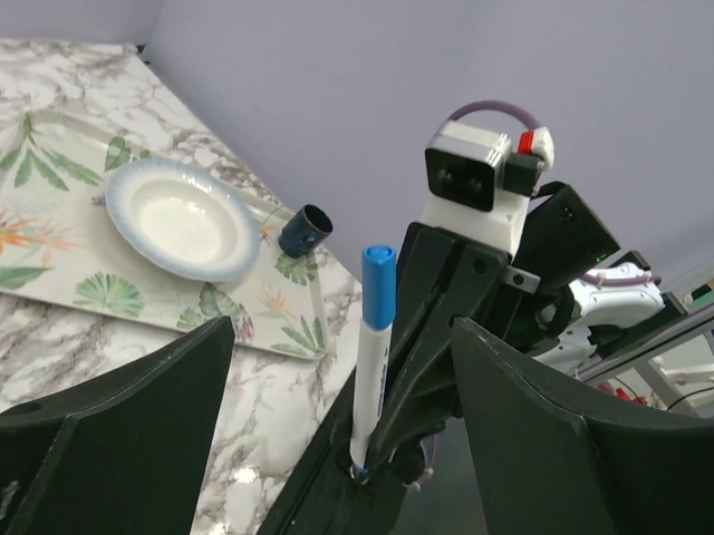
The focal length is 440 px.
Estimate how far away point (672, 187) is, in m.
0.694
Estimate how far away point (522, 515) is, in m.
0.087
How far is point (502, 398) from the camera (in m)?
0.098
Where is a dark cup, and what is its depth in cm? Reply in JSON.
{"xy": [306, 231], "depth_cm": 70.9}
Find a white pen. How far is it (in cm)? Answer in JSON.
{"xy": [377, 256], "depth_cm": 15.3}
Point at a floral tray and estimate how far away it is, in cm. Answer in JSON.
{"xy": [65, 256], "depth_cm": 48.4}
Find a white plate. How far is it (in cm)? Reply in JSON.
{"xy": [176, 214], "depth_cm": 61.2}
